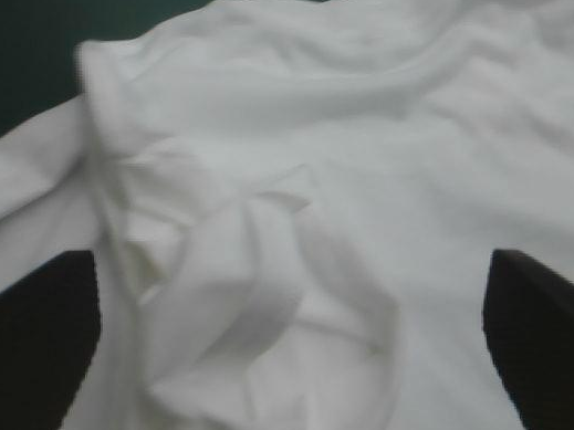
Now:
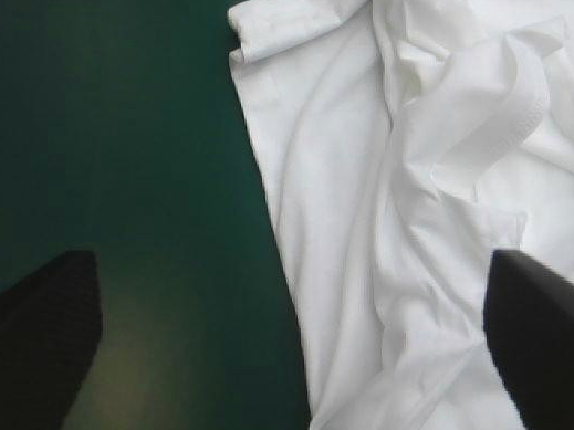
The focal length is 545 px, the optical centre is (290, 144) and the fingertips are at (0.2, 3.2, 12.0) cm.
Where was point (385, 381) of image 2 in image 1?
out of view
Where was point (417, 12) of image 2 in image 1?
[139, 178]
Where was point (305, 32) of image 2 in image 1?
[1, 207]
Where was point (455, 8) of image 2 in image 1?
[183, 170]
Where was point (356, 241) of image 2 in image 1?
out of view
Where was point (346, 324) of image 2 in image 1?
out of view
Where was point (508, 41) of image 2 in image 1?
[250, 208]
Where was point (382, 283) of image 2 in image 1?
out of view
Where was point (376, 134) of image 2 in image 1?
[118, 327]
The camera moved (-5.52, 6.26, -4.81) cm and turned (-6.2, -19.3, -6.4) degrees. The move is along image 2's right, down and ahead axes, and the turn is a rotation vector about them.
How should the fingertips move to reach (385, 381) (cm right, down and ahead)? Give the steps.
In image 1: out of view, so can't triangulate
Estimated depth ~ 25.6 cm
Right of the camera = (x - centre x) * depth / focal length = (385 - 290) * 25.6 / 545 = 4.5 cm
Down from the camera = (y - centre y) * depth / focal length = (381 - 144) * 25.6 / 545 = 11.1 cm
Offset = (right, down, depth) - fingertips = (4.5, 11.1, 25.6) - (0.2, 3.2, 12.0) = (4.3, 7.9, 13.6) cm
Between the fingers? no
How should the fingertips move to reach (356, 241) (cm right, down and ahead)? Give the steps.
In image 1: out of view, so can't triangulate
Estimated depth ~ 29.7 cm
Right of the camera = (x - centre x) * depth / focal length = (356 - 290) * 29.7 / 545 = 3.6 cm
Down from the camera = (y - centre y) * depth / focal length = (241 - 144) * 29.7 / 545 = 5.3 cm
Offset = (right, down, depth) - fingertips = (3.6, 5.3, 29.7) - (0.2, 3.2, 12.0) = (3.4, 2.1, 17.7) cm
Between the fingers? no
